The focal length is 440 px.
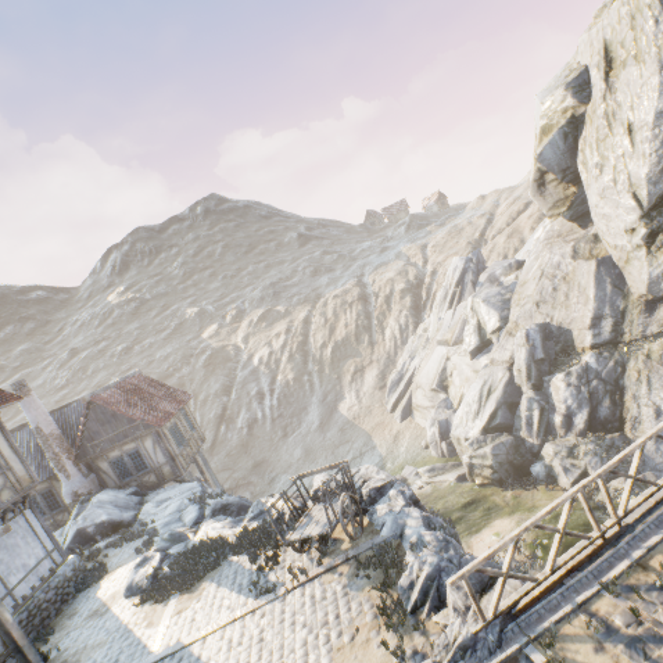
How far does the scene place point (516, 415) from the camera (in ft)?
88.1

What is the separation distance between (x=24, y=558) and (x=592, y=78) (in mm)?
32469

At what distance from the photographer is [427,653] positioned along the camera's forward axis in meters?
7.07

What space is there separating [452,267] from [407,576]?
3855 centimetres

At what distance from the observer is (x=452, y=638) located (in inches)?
269

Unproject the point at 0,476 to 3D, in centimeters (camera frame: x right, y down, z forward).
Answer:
(-1076, 480, 1543)

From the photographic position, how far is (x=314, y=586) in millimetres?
10224

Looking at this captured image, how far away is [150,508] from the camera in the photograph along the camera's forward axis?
2046 centimetres

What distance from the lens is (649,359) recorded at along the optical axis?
21.3m

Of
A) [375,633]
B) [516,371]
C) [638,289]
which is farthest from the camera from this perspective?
[516,371]

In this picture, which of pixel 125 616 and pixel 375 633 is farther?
pixel 125 616

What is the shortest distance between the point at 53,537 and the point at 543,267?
30184 mm

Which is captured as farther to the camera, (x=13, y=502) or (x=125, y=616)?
(x=13, y=502)

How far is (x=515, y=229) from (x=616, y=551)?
4909cm

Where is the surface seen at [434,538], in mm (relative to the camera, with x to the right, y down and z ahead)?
(2331, 4634, 9538)

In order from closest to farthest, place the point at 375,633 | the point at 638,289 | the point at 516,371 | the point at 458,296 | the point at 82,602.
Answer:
the point at 375,633 < the point at 82,602 < the point at 638,289 < the point at 516,371 < the point at 458,296

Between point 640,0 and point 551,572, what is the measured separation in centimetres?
2322

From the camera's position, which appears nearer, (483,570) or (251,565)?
(483,570)

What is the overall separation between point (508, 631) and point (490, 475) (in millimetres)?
19783

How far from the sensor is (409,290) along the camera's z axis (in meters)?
57.1

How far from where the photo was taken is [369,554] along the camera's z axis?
10.4m

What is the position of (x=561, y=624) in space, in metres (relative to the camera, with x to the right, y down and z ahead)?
(3.51, 4.48, 6.29)

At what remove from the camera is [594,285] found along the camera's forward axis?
2441 centimetres
